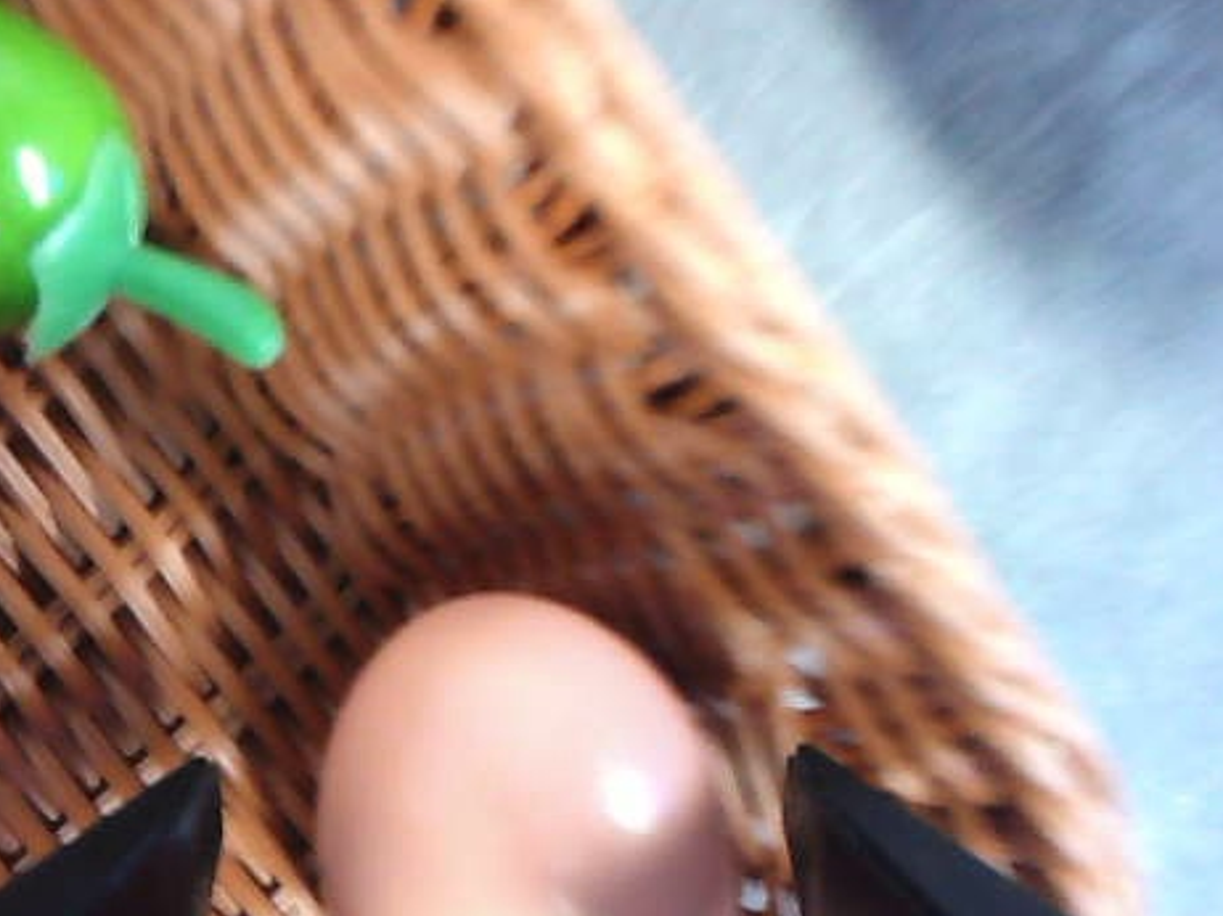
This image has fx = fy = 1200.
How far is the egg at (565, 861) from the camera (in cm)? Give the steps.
Real size ≈ 4.4 cm
Edge pixels: (318, 861), (742, 861)
Size in pixels = 742 - 318 = 424 px
Distance = focal length * real size / size in pixels = 1200 * 4.4 / 424 = 12.5 cm
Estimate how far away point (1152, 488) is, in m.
0.210
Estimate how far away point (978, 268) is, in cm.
19.6
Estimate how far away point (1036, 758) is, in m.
0.118
